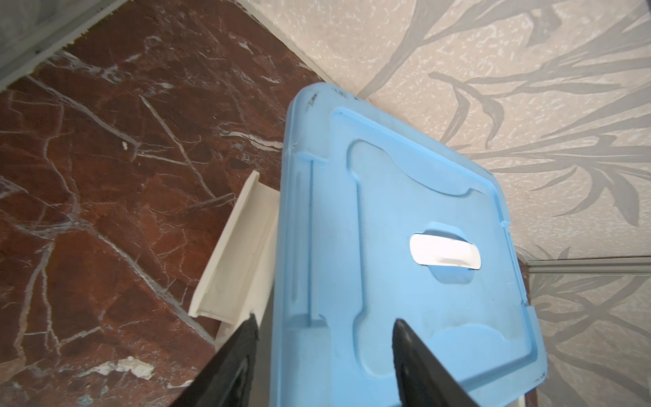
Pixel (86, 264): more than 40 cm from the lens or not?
nope
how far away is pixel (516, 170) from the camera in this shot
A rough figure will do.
52 cm
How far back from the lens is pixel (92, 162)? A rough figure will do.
24 cm
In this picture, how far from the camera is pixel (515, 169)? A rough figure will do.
52 cm
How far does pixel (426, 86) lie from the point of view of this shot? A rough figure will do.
43 cm
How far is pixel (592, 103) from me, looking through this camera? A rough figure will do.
37 cm
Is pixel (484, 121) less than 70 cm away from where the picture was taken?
yep
